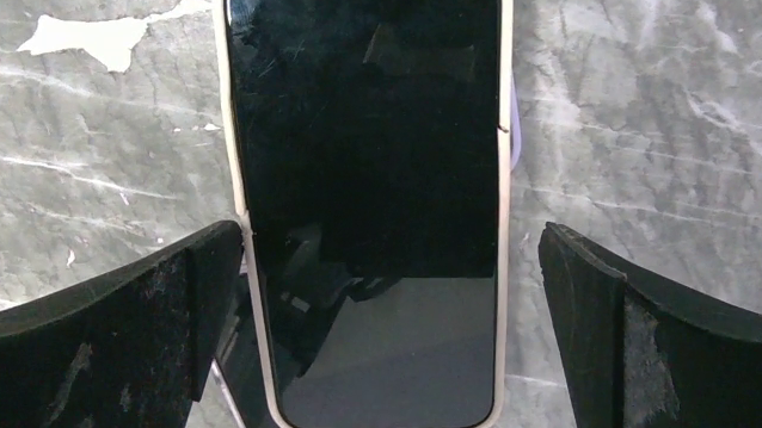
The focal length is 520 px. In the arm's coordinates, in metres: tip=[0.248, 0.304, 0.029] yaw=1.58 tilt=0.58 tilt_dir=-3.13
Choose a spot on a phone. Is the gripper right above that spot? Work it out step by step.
Phone: pixel (363, 24)
Where the gripper would land: (389, 233)
Gap right in the picture ≈ -0.006 m
Gap up in the picture ≈ 0.058 m
Picture right, in the arm's axes = (cos(yaw), sin(yaw)) = (cos(1.58), sin(1.58)) = (-0.009, 1.000)
Picture up, in the arm's axes = (-sin(yaw), cos(yaw)) = (-1.000, -0.009)
Move = gap right · picture right + gap up · picture up = -0.006 · (-0.009, 1.000) + 0.058 · (-1.000, -0.009) = (-0.058, -0.007) m
Target = tip + move = (0.248, 0.304) + (-0.058, -0.007) = (0.190, 0.297) m
Length of the move = √((-0.058)² + (-0.007)²) = 0.058 m
Lined up (within 0.02 m)? 0.058 ≥ 0.02, so no
